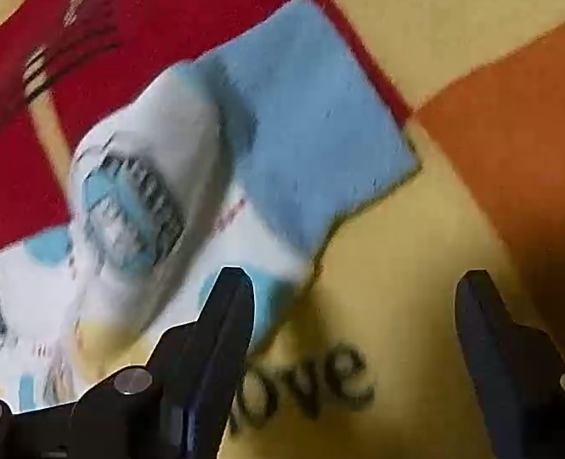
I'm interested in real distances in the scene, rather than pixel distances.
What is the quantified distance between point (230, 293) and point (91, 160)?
56mm

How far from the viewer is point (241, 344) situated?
0.11 metres

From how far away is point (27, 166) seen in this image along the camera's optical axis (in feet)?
0.63

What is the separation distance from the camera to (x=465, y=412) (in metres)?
0.11

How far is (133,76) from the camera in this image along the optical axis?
0.564 ft

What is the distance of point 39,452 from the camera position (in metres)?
0.07

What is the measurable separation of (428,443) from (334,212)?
0.208ft

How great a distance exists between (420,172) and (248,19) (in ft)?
0.24

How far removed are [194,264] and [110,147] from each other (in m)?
0.04

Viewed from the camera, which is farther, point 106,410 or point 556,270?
point 556,270

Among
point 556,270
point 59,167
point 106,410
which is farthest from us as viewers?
point 59,167

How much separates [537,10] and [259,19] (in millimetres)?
83

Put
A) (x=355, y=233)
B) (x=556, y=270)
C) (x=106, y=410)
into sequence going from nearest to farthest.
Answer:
(x=106, y=410) < (x=556, y=270) < (x=355, y=233)

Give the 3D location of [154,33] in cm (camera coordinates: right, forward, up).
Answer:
(-4.7, 17.2, 6.7)

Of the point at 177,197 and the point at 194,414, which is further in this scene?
the point at 177,197

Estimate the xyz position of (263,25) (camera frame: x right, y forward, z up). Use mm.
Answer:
(-6, 146, 60)

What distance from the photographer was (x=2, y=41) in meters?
0.35

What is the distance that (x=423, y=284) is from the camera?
0.12 meters

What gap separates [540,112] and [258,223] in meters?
0.08

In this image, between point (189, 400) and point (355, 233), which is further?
point (355, 233)

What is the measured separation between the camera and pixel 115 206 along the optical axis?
5.16 inches

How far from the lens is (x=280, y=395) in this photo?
0.13m

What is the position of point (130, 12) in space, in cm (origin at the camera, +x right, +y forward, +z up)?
(-6.1, 18.4, 8.1)
